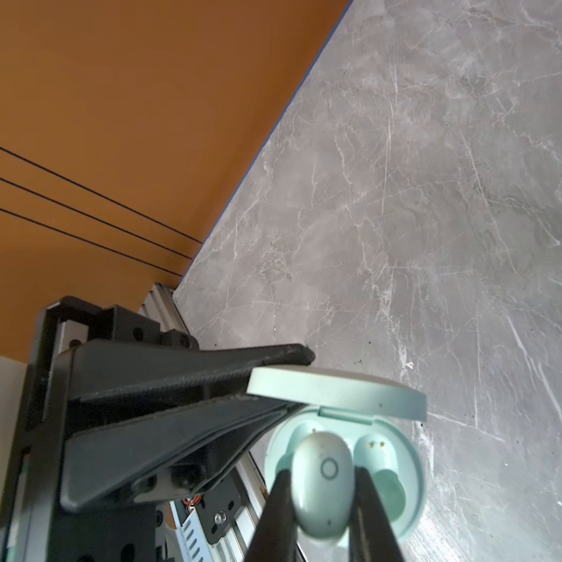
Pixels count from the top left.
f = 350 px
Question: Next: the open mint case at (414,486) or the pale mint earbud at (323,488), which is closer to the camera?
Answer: the pale mint earbud

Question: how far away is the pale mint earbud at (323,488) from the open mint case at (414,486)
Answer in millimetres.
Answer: about 51mm

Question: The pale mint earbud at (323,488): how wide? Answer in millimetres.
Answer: about 14mm

